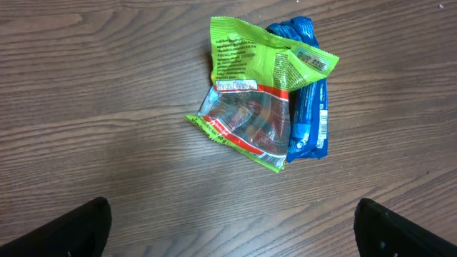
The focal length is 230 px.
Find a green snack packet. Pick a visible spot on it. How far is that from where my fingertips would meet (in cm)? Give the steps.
Where the fingertips would meet: at (227, 211), depth ≈ 9.5 cm
Green snack packet: at (267, 64), depth ≈ 24.6 cm
Ahead = object depth − fingertip depth = 24.6 − 9.5 = 15.1 cm
Right of the fingertips ≈ 4.1 cm
Down from the fingertips ≈ -10.3 cm
Total distance = √(ahead² + right² + down²) = √(15.1² + 4.1² + (-10.3)²) = 18.7 cm
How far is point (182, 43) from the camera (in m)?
0.29
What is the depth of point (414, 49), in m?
0.35
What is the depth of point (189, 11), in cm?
29.3
